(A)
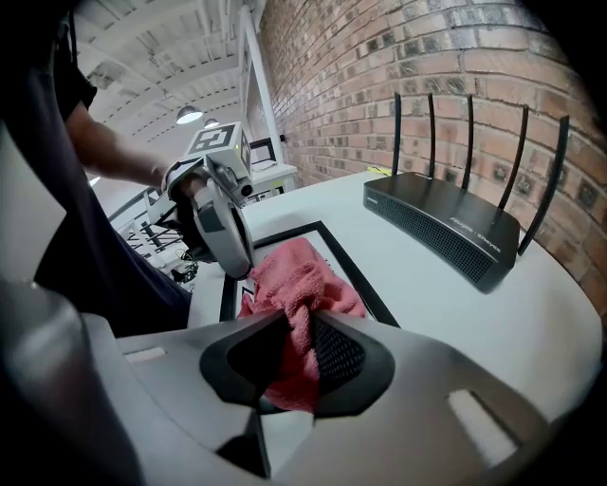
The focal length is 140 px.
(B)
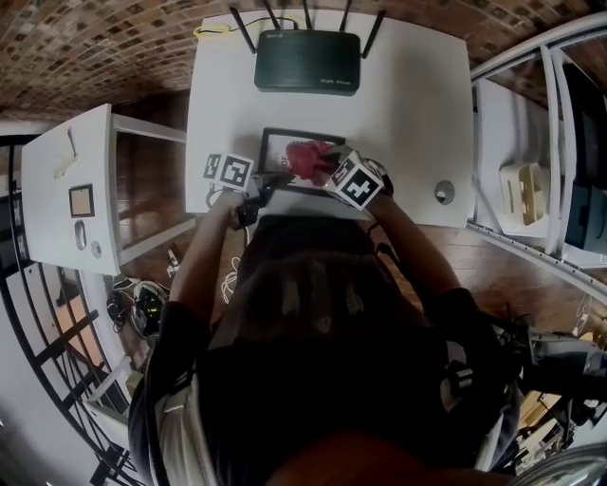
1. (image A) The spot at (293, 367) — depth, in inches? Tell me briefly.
I'd estimate 3.5 inches.
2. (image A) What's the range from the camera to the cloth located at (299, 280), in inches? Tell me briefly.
Depth: 4.4 inches.
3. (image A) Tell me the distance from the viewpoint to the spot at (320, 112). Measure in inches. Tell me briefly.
26.3 inches.
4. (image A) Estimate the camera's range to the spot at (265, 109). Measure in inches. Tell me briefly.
About 41.5 inches.
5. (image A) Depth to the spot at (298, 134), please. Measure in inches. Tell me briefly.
About 42.3 inches.
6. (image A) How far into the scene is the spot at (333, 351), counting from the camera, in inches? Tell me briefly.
2.9 inches, roughly.
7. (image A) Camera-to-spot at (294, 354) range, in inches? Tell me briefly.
Looks like 3.6 inches.
